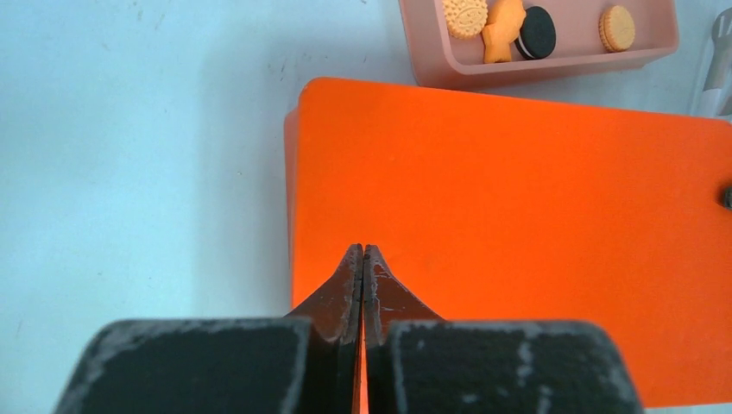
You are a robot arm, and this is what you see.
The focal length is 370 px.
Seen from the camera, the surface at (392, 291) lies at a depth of 9.5 cm.
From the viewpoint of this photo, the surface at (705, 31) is 52.1 cm away.
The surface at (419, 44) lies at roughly 29.9 cm from the camera.
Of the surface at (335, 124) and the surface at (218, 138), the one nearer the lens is the surface at (335, 124).
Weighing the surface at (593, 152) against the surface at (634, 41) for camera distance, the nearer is the surface at (593, 152).
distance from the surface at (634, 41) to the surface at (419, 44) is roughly 29.7 cm
